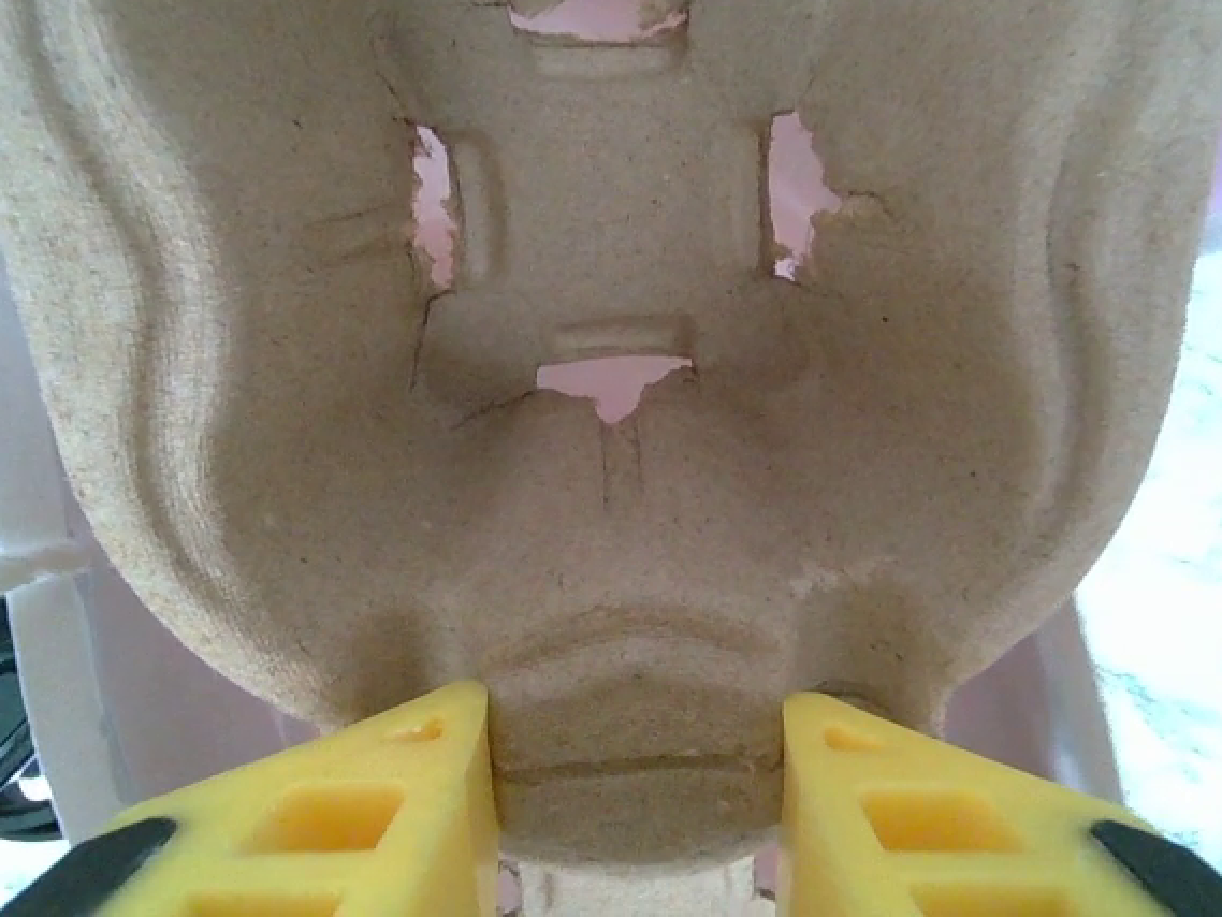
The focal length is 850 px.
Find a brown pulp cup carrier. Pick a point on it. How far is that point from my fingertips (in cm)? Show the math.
Where the fingertips would meet: at (636, 734), depth ~ 9.3 cm
Brown pulp cup carrier: at (611, 273), depth ~ 10.3 cm
Ahead = object depth - fingertip depth = 10.3 - 9.3 = 1.0 cm
Right of the fingertips ~ -0.3 cm
Down from the fingertips ~ -5.2 cm
Distance = sqrt(ahead**2 + right**2 + down**2) = sqrt(1.0**2 + (-0.3)**2 + (-5.2)**2) = 5.3 cm
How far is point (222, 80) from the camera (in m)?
0.074
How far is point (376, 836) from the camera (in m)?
0.071
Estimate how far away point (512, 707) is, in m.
0.084
